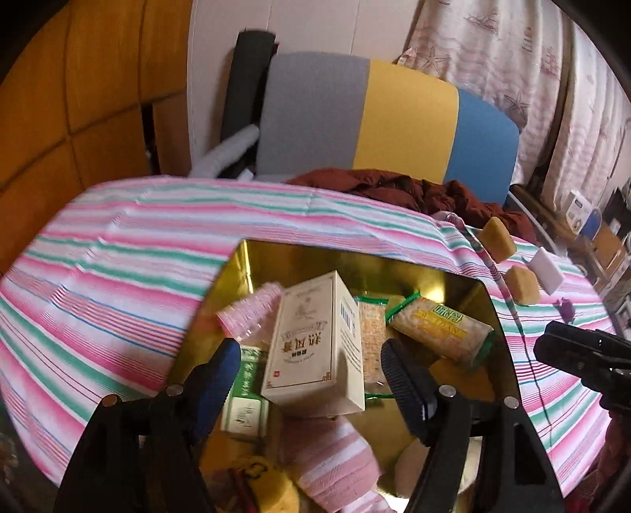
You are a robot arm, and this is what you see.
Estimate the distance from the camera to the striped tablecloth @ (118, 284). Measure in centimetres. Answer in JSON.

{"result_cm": 23.5}

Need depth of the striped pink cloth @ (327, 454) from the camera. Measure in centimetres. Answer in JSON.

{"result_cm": 11.5}

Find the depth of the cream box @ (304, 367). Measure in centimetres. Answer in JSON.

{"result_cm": 13.3}

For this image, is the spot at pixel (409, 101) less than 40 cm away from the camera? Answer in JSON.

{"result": false}

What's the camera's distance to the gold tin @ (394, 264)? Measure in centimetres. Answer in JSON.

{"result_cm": 24.0}

